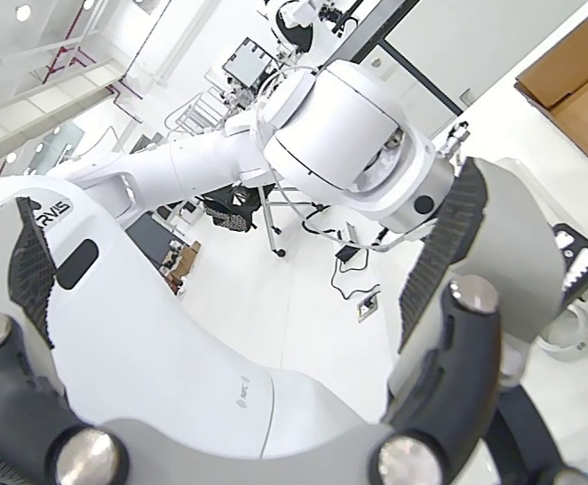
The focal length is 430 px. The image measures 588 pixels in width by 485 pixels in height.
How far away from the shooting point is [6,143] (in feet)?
15.877

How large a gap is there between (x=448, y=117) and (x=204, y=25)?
5222 mm

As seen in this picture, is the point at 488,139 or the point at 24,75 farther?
the point at 24,75

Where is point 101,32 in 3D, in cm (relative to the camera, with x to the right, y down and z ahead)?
(-276.3, -294.0, 545.7)

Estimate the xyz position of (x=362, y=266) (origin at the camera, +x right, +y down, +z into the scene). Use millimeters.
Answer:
(324, 121, 2245)

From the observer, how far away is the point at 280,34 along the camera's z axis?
1.882m

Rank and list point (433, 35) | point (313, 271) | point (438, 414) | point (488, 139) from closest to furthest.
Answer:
point (438, 414)
point (488, 139)
point (433, 35)
point (313, 271)

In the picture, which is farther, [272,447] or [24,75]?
[24,75]

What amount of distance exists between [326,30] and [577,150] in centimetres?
172.4

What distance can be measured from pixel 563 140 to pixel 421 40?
0.523 metres

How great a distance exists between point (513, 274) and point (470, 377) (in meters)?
0.023

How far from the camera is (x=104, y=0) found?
16.986 feet

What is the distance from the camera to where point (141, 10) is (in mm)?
5311

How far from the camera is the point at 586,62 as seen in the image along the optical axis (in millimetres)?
568

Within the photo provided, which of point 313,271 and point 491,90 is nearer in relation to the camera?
point 491,90

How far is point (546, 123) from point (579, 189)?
0.158 m

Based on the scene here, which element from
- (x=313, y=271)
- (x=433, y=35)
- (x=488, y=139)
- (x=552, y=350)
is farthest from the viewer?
(x=313, y=271)

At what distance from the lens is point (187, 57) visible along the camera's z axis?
5.451m

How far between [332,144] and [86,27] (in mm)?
6502

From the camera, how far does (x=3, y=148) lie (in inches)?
190.21

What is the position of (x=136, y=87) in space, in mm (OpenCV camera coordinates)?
(-2272, -2158, 5617)

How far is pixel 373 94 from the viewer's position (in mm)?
307

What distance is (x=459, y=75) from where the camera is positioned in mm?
1009
